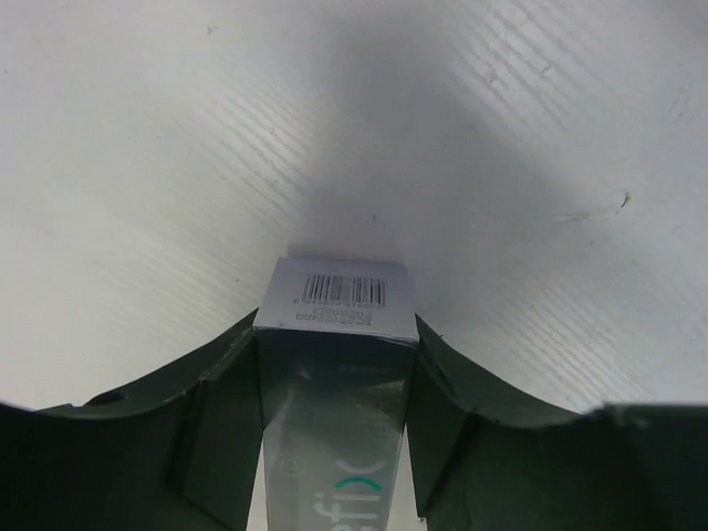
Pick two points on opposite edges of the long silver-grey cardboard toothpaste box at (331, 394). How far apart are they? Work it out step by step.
True size: about 4.0 cm
Edge pixels: (261, 394), (406, 394)
Apparent size = 406 - 261 = 145 px
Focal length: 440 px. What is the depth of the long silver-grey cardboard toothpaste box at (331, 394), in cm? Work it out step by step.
Depth = focal length * true size / apparent size = 440 * 4.0 / 145 = 12.1 cm
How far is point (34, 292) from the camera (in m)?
0.172
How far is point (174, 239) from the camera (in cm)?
15.1
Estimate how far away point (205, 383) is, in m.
0.083
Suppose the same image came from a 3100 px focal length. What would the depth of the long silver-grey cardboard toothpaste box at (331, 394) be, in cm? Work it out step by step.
Depth = focal length * true size / apparent size = 3100 * 4.0 / 145 = 85.5 cm
